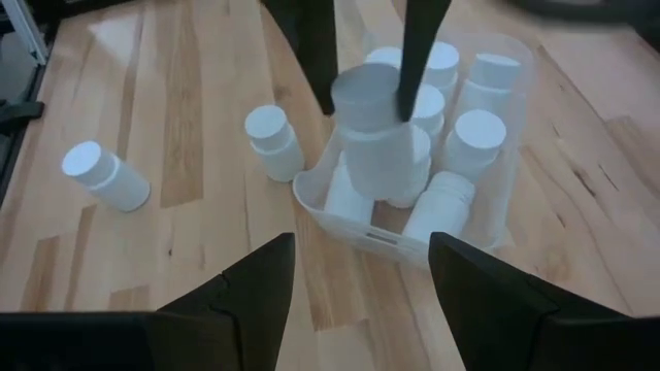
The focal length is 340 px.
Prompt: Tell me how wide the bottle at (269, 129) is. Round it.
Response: roughly 4 cm

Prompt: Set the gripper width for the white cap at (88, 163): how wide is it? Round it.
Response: roughly 4 cm

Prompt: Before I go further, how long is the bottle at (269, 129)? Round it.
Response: roughly 7 cm

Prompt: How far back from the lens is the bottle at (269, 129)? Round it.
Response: roughly 27 cm

